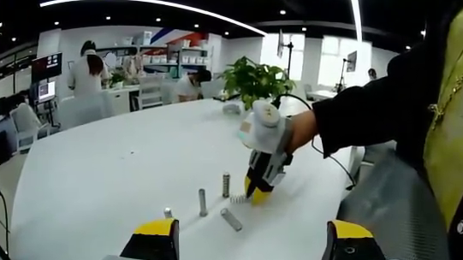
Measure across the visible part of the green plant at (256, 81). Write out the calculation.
Actual span: about 23.0 cm
Edge pixels: (240, 98), (272, 66)
Apparent span = sqrt((272 - 240)^2 + (98 - 66)^2) = 45 px
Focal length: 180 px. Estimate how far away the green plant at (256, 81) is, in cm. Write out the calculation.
Depth = focal length * actual span / apparent span = 180 * 23.0 / 45 = 92.0 cm
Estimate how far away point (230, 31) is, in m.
6.090
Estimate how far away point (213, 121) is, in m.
0.903
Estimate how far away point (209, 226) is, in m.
0.288
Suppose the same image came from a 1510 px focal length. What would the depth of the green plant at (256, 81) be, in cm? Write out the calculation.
Depth = focal length * actual span / apparent span = 1510 * 23.0 / 45 = 771.8 cm
